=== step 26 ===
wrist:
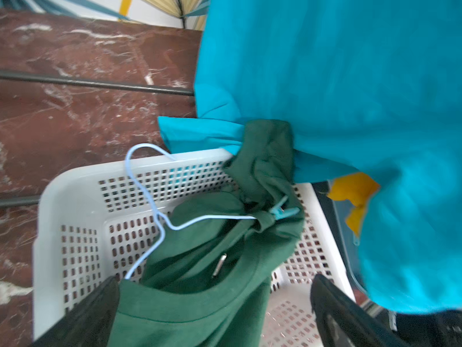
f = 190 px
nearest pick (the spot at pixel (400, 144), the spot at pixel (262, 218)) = the spot at pixel (400, 144)
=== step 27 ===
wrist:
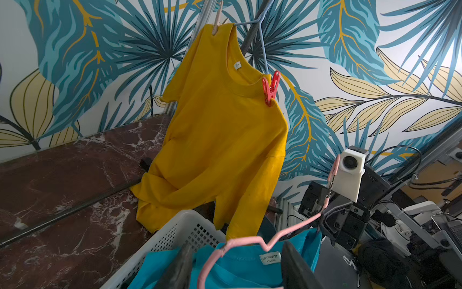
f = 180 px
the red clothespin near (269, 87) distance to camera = 29.6 cm
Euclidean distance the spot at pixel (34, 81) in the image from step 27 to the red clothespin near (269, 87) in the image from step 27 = 51.8 cm
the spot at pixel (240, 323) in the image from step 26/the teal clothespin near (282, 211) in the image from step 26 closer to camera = the spot at pixel (240, 323) in the image from step 26
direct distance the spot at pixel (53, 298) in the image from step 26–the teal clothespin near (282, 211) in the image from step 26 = 26.9 cm
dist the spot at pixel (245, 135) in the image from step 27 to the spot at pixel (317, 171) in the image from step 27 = 63.4 cm
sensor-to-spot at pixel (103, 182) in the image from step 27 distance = 51.7 cm
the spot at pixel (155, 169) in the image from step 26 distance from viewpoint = 24.1 cm
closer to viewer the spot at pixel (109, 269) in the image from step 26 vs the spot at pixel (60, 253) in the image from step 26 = the spot at pixel (60, 253) in the image from step 26
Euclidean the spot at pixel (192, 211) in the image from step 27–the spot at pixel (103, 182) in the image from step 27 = 27.0 cm
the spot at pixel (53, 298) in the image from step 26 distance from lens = 15.6 cm
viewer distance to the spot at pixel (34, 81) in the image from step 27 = 42.0 cm
